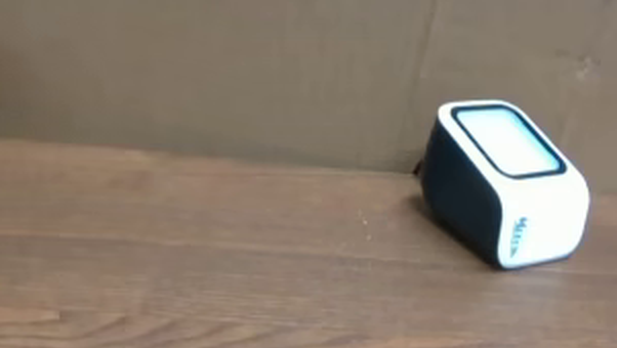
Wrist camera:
[request] Tell me the distance between the camera and the spot at 501,15. Measure in centimeters.
[reply] approx. 59.9 cm
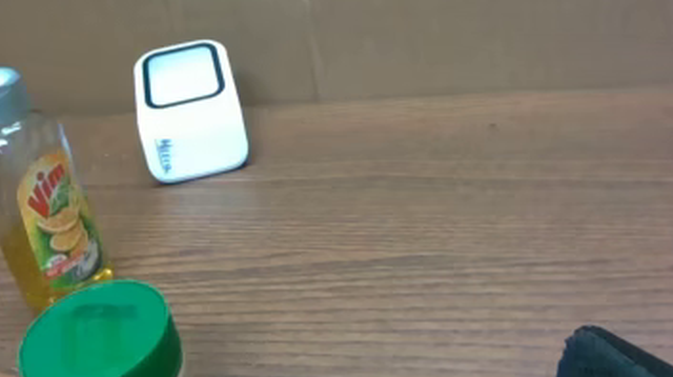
[request] Tell me the distance between the camera and the spot at 475,231. Measure in centimeters.
[reply] approx. 43.0 cm
